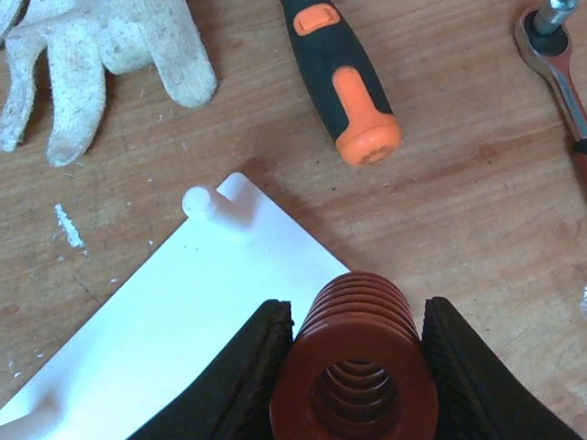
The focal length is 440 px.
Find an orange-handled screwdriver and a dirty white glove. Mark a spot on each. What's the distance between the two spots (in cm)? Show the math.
Orange-handled screwdriver: pixel (337, 70), depth ≈ 21.6 cm
Dirty white glove: pixel (107, 8), depth ≈ 22.3 cm
Offset in the image plane ≈ 12.4 cm
Depth offset = 22.3 - 21.6 = 0.7 cm
Total distance = sqrt(offset in the image plane^2 + depth offset^2) = sqrt(12.4^2 + 0.7^2) = 12.4 cm
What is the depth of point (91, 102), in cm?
23.8
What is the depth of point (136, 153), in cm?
24.1
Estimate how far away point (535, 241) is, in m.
0.233
